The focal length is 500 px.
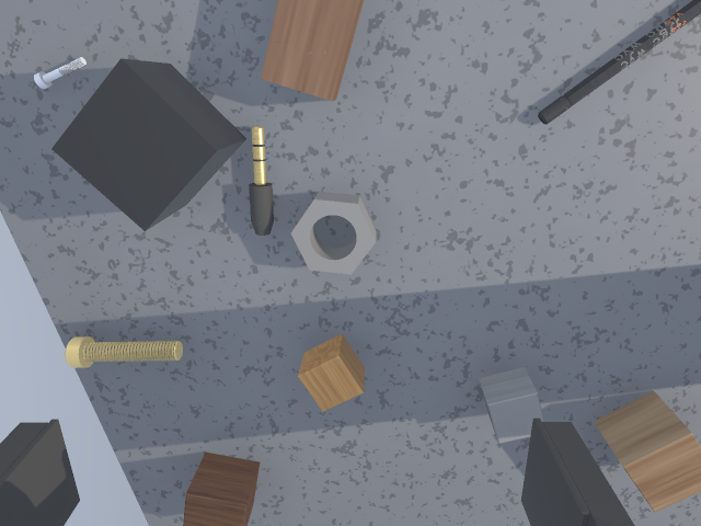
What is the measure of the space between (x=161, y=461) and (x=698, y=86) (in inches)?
15.14

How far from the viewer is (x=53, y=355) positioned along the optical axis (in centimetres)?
78.3

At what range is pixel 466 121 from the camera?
0.835 ft

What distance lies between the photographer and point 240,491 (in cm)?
30.8

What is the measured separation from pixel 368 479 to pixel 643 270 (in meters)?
0.21

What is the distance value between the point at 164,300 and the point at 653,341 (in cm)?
28.9

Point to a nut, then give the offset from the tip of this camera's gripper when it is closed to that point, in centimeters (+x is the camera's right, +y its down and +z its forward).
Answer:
[329,254], offset (-0.1, -4.4, 16.8)

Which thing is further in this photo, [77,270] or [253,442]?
[253,442]

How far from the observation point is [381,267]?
0.931 feet

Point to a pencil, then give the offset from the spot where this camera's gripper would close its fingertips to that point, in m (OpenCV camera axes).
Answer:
(621, 61), offset (0.139, -0.135, 0.135)

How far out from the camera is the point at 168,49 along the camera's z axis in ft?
0.82

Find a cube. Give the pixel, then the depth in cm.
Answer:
(148,140), 21.4 cm

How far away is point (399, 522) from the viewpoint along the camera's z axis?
34.6 cm

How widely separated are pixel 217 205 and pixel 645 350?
0.858 ft

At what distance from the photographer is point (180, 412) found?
1.065 feet

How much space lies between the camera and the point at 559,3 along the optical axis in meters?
0.23

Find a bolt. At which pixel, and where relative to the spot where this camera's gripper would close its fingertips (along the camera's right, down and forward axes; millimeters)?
[118,351], offset (-127, 12, 194)

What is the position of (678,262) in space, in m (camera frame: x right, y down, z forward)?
(0.181, 0.000, 0.274)

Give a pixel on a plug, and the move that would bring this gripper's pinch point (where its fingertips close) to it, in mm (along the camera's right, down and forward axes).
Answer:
(261, 187), offset (-36, -79, 159)

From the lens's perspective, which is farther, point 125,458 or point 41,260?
point 125,458

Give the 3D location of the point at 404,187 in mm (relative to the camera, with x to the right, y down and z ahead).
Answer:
(29, -40, 268)

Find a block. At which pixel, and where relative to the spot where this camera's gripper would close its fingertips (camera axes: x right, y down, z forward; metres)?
(332, 373), offset (0.001, 0.021, 0.176)

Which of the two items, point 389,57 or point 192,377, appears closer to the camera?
point 389,57
